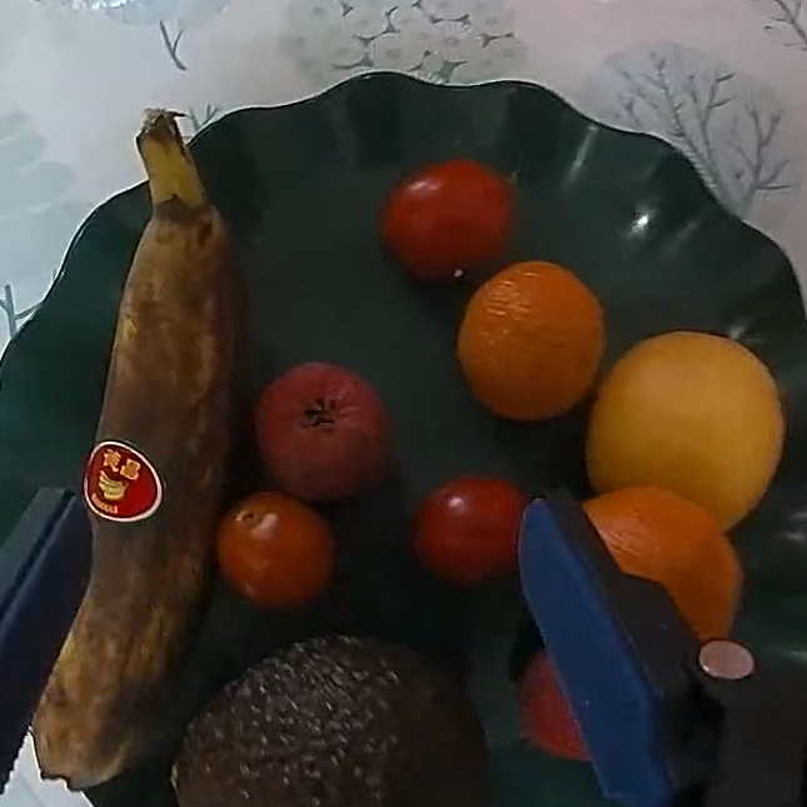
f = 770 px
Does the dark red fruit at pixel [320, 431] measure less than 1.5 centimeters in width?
no
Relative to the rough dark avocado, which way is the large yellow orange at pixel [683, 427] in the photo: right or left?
right
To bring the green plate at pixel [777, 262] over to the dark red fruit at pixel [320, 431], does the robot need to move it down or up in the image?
down
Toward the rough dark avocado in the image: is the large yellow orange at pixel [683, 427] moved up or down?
down
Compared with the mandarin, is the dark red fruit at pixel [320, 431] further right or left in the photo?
left
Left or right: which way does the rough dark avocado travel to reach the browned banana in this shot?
left
